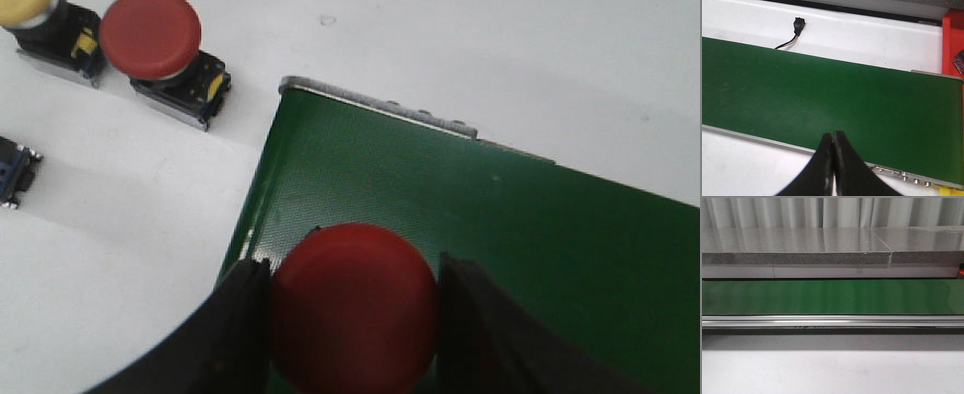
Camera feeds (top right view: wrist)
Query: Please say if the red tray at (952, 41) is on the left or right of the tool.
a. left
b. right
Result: b.
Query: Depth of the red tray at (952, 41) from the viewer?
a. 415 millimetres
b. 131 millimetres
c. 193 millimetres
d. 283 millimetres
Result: a.
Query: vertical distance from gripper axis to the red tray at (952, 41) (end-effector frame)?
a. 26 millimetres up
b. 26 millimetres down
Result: a.
